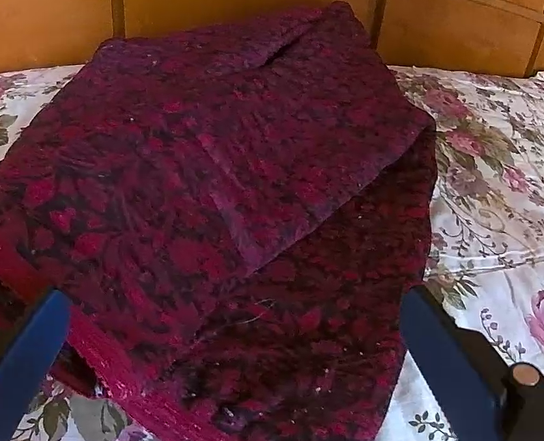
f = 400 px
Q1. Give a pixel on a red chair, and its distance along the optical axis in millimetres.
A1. I don't see any red chair in this image.

Q2. Point to a dark red knit garment, then give the depth in millimetres.
A2. (219, 199), 220 mm

